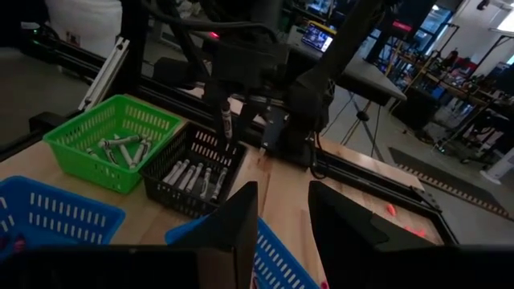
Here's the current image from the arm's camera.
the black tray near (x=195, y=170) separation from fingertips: 13.1 in.
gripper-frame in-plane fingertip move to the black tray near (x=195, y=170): Left: 4.5 in, down: 5.1 in.
